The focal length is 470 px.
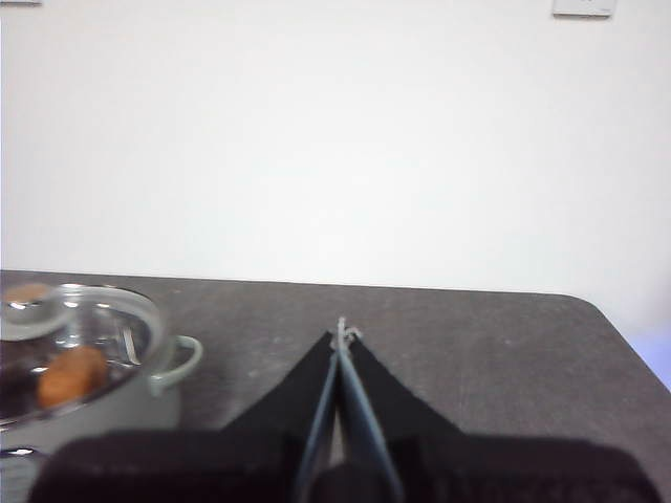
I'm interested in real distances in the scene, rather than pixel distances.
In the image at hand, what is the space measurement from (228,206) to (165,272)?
0.630ft

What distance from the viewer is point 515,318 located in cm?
79.5

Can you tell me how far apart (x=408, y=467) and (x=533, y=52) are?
2.544 feet

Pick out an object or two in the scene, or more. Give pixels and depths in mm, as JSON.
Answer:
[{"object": "lid", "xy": [79, 334], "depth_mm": 545}, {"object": "orange-brown potato", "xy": [68, 374], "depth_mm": 473}, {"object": "pot", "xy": [104, 415], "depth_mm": 401}]

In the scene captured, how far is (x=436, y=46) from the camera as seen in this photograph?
71.9 cm

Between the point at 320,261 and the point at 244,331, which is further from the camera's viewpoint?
the point at 320,261

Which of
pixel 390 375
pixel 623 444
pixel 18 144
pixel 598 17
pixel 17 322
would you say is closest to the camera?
pixel 390 375

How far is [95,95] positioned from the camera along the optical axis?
0.77 m

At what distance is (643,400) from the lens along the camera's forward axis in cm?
60.9

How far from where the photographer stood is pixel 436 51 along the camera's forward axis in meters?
0.72

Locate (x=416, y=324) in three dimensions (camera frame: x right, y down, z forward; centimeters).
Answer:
(11.8, 12.1, 76.6)

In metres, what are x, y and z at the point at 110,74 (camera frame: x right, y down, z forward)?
(-0.373, -0.280, 0.760)

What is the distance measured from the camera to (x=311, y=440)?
0.08 m

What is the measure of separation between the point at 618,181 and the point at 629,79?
0.526 ft

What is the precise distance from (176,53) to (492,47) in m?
0.49

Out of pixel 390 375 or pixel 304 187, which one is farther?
pixel 304 187

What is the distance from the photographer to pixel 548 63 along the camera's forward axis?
71.6 cm

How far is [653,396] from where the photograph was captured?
2.022 ft
